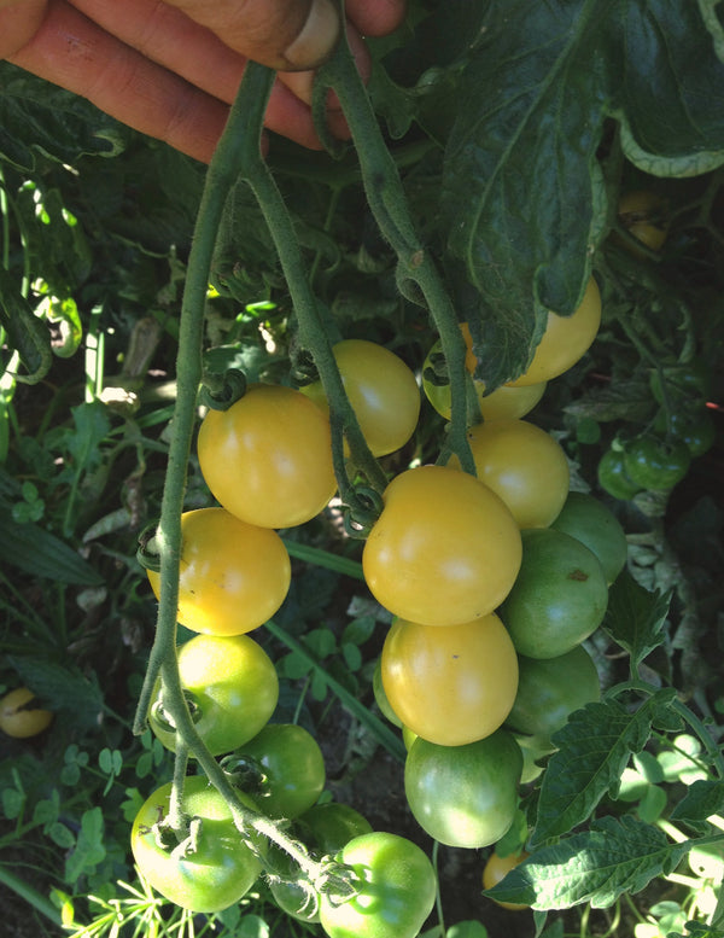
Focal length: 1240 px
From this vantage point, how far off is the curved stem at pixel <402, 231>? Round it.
Approximately 26cm
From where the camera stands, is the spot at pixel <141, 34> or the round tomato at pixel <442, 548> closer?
The round tomato at pixel <442, 548>
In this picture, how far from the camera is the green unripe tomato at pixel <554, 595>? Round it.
Approximately 27cm
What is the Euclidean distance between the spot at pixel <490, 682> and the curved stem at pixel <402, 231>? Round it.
Approximately 10cm
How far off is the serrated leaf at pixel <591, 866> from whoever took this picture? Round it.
Approximately 27cm
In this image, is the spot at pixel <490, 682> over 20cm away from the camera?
Yes
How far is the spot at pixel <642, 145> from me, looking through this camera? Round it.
Approximately 25cm
